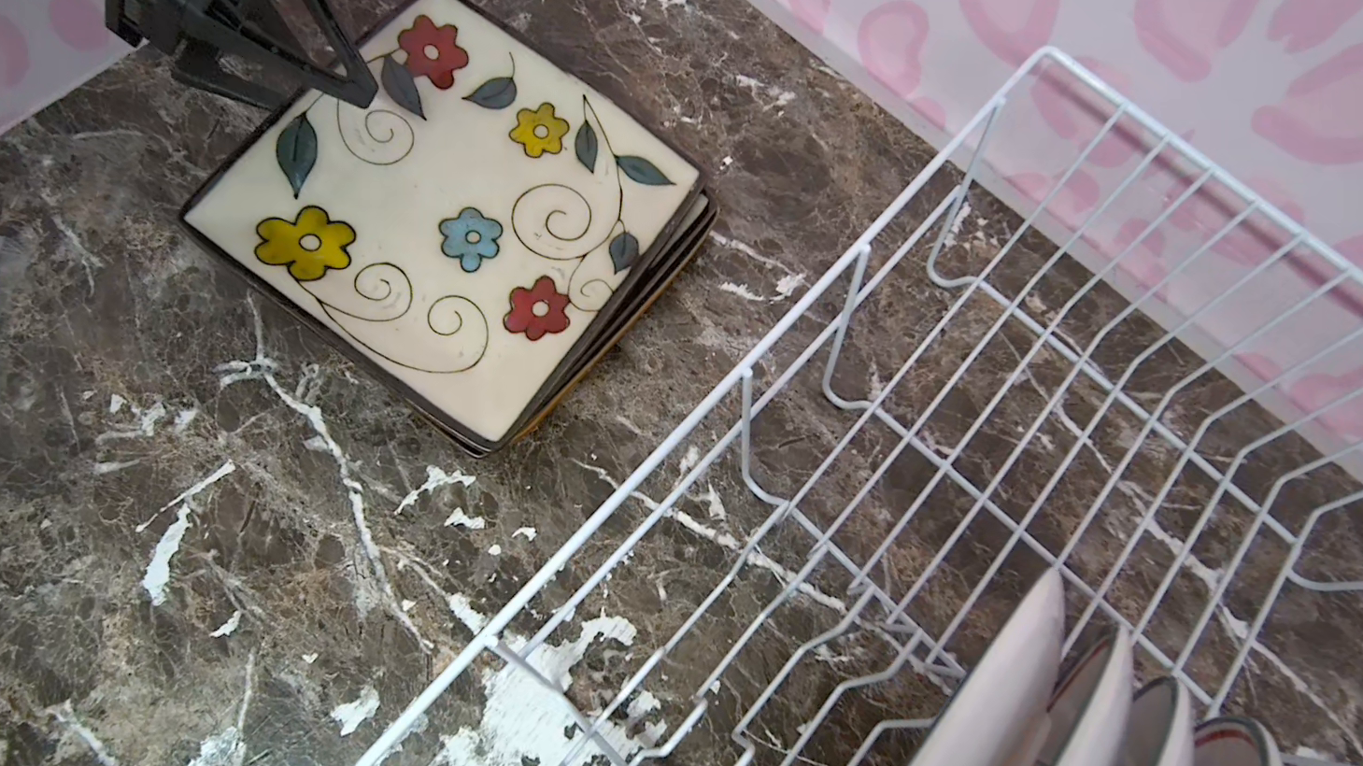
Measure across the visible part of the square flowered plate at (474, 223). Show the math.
True size ≈ 21.1 cm
Edge pixels: (346, 348), (562, 71)
Apparent size = √((562 - 346)² + (348 - 71)²) = 351 px
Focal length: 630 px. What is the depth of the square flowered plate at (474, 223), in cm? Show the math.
Distance = focal length × true size / apparent size = 630 × 21.1 / 351 = 37.9 cm
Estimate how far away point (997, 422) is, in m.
0.390
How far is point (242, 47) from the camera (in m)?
0.287
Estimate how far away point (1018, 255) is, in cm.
42.8
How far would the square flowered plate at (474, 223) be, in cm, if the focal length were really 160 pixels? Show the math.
Distance = focal length × true size / apparent size = 160 × 21.1 / 351 = 9.6 cm
